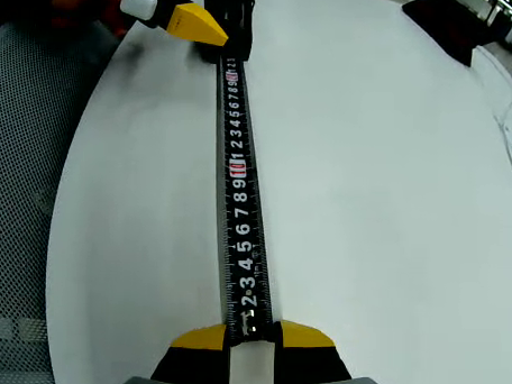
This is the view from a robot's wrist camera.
Q1. How wide is the black tape measure @ (243, 252), for grasping purposes?
A1. ~0.9 inches

Q2. Estimate how far from the lens the black tape measure @ (243, 252) is.
A2. ~4.7 inches

